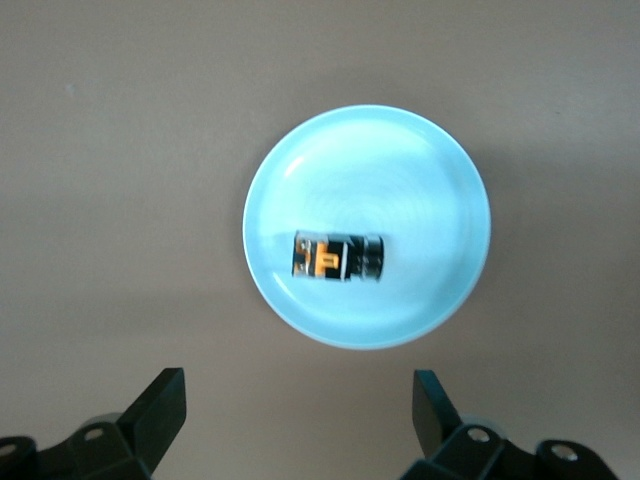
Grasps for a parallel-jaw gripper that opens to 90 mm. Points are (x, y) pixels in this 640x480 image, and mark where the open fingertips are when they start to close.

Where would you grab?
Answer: [[336, 284], [340, 221]]

